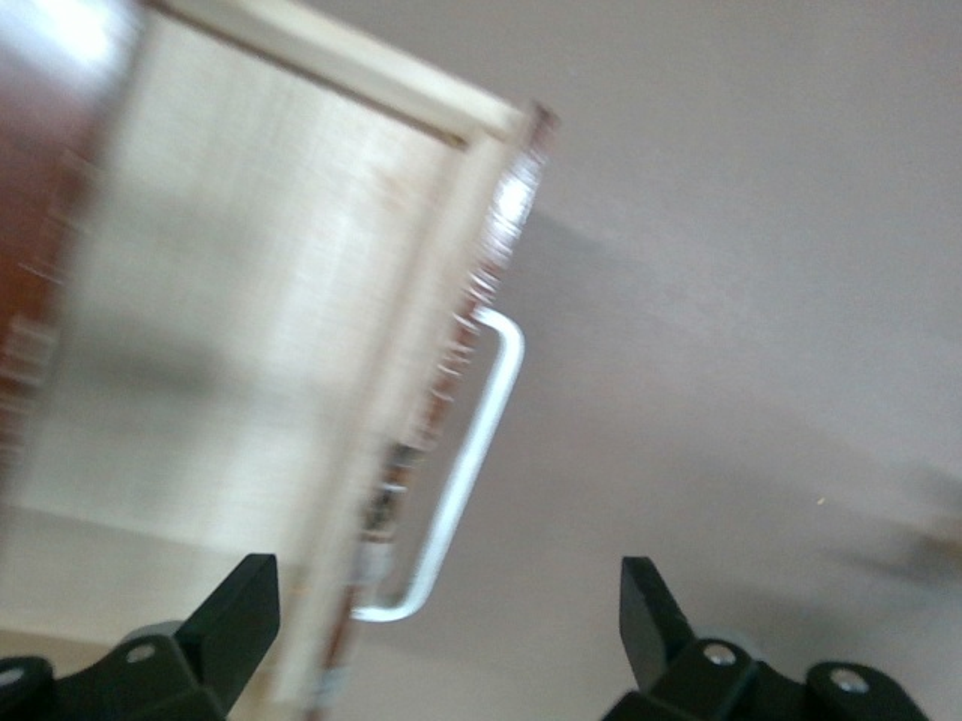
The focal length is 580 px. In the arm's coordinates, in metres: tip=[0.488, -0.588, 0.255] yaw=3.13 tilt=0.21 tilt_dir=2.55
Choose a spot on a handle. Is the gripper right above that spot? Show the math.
Handle: pixel (486, 419)
Where the gripper would land: (407, 382)
Error right in the picture ≈ 0.057 m
Error up in the picture ≈ -0.032 m
Picture right, in the arm's axes = (cos(yaw), sin(yaw)) = (cos(3.13), sin(3.13)) = (-1.000, 0.012)
Picture up, in the arm's axes = (-sin(yaw), cos(yaw)) = (-0.012, -1.000)
Move = error right * picture right + error up * picture up = 0.057 * (-1.000, 0.012) + (-0.032) * (-0.012, -1.000) = (-0.057, 0.033) m
Goal = tip + move = (0.488, -0.588) + (-0.057, 0.033) = (0.431, -0.555) m
Length of the move = sqrt((-0.057)^2 + 0.033^2) = 0.066 m
Lined up (within 0.02 m)? 0.066 >= 0.02, so no
